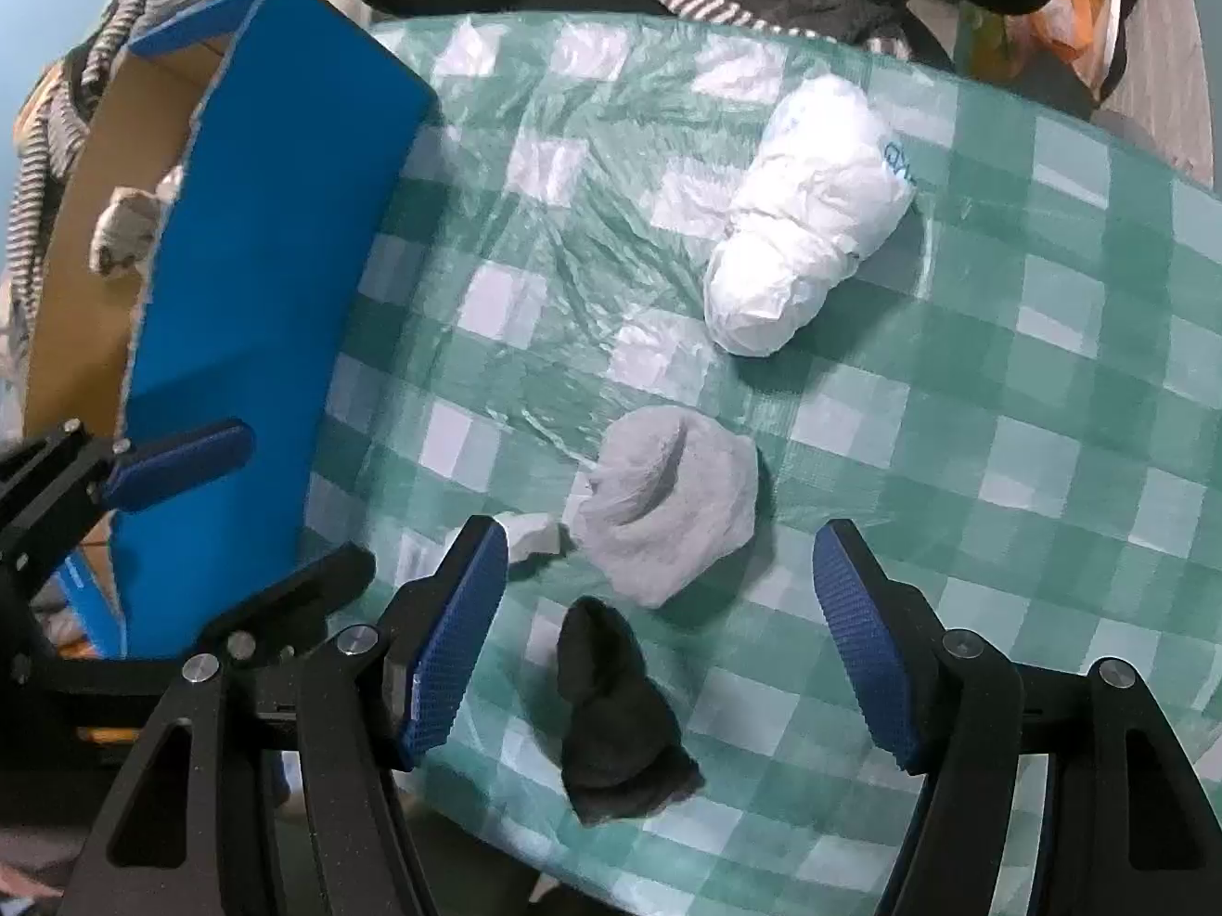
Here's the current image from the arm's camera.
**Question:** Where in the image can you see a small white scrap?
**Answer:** (527, 531)

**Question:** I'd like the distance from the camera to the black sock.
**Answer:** 6.6in

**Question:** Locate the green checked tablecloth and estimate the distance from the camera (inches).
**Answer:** (1098, 378), 6.4in

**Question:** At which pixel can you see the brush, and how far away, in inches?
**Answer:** no brush visible

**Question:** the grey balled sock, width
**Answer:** 2.5in

